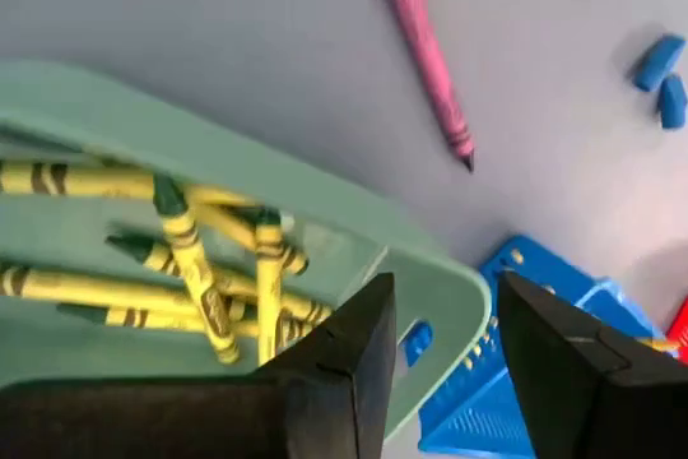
> Estimate how much forward motion is left before the fingertips come level with the green tray seen at (421, 273). Round it.
The green tray seen at (421, 273) is 5 centimeters ahead.
